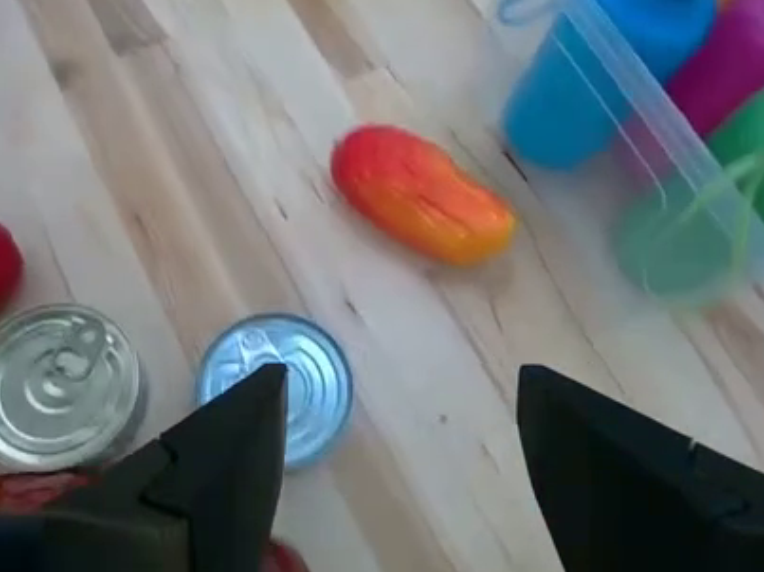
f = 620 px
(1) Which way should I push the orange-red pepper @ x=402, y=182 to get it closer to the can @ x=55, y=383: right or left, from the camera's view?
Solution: left
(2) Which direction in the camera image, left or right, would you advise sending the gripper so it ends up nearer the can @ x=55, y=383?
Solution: left
